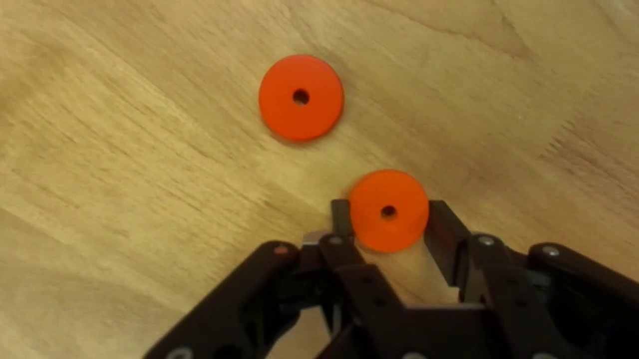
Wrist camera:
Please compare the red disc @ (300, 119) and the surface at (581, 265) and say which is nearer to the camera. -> surface at (581, 265)
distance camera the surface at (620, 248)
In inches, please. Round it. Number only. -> 7
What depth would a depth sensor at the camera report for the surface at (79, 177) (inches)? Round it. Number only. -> 7
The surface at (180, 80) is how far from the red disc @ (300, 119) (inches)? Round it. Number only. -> 2
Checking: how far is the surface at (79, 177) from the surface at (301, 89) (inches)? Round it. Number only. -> 4
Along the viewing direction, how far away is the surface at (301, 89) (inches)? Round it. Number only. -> 6
